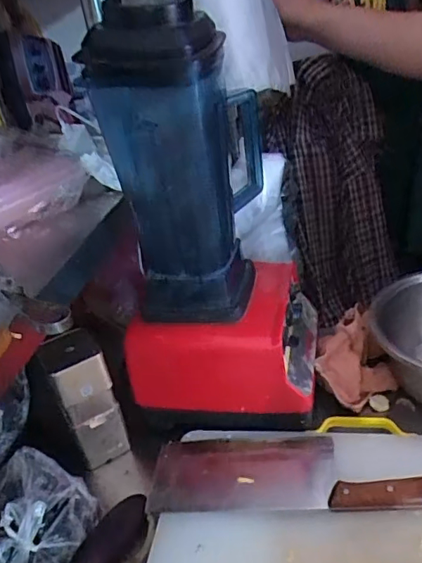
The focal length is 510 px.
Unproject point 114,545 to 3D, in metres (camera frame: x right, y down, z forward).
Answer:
(-0.098, 0.269, 0.523)

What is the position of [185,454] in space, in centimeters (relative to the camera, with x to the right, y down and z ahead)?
(-3.0, 20.6, 61.0)

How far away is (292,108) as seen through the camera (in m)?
1.051

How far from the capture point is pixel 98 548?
1.682ft

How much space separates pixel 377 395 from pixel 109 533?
0.373m

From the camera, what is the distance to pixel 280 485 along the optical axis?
0.556 metres

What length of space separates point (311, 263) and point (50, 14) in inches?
26.62

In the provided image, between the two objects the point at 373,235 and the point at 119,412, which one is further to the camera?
the point at 373,235

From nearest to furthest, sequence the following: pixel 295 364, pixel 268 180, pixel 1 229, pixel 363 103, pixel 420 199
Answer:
pixel 1 229 → pixel 295 364 → pixel 268 180 → pixel 363 103 → pixel 420 199

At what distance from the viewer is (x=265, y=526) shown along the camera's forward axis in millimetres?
518

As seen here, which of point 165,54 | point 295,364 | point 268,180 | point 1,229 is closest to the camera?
point 165,54

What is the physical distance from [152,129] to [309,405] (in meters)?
0.358

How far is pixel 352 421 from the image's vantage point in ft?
2.057

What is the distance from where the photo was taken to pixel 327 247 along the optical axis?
43.11 inches

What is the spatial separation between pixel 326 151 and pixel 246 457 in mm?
689

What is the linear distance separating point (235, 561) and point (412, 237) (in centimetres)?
90.9

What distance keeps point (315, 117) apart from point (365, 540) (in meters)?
0.814

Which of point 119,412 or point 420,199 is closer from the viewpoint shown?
point 119,412

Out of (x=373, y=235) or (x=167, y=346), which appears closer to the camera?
(x=167, y=346)

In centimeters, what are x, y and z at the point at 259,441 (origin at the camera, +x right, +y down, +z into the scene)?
(5.8, 19.1, 61.0)

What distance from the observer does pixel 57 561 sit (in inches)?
20.07

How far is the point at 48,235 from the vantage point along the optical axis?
62.9cm

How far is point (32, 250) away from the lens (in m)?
0.612
